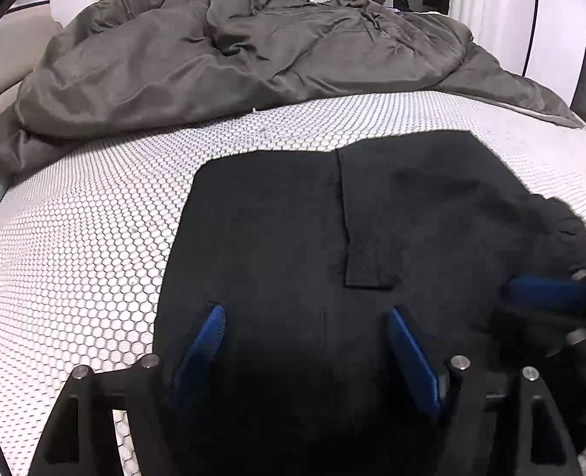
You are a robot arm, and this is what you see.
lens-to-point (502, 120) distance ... 14 in.
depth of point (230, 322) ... 5 in.
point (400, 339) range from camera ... 4 in.
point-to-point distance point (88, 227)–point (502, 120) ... 27 in.
